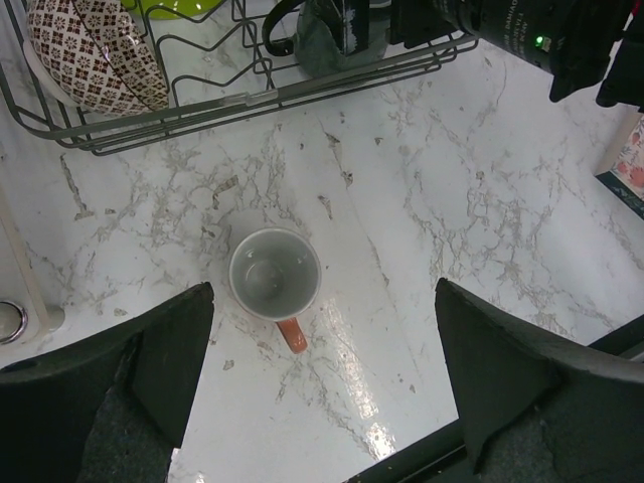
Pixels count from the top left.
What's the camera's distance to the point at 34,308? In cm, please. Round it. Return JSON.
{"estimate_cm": 27}
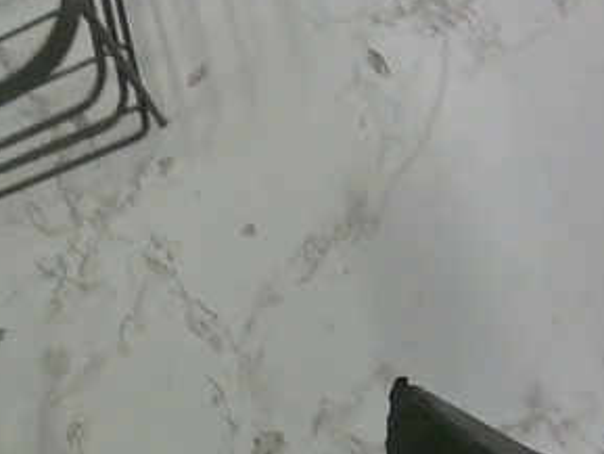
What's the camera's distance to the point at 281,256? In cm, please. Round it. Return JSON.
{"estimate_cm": 32}
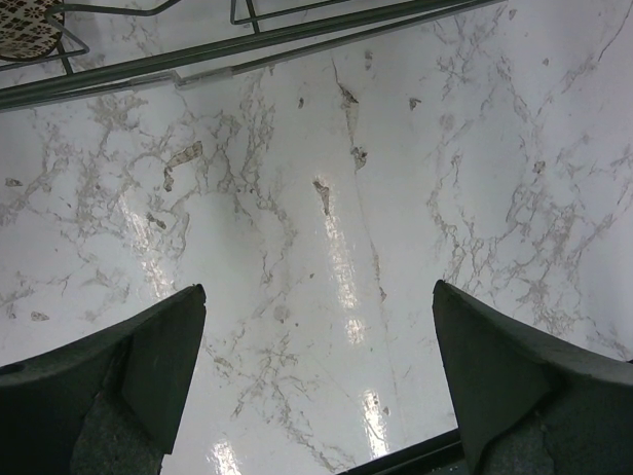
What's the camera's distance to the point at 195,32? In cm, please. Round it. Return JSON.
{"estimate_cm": 26}
